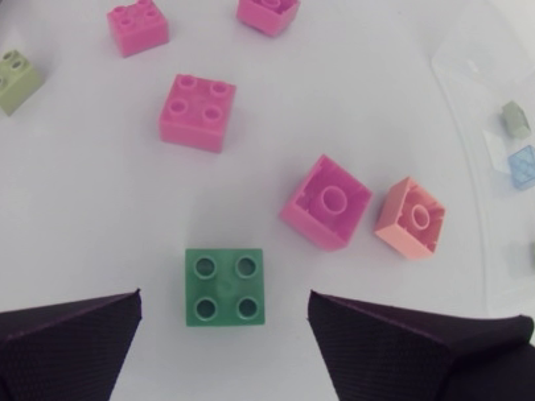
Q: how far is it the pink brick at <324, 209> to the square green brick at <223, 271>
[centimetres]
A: 5.1 cm
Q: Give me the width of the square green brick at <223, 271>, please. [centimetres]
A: 3.0 cm
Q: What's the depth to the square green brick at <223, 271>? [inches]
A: 4.6 in
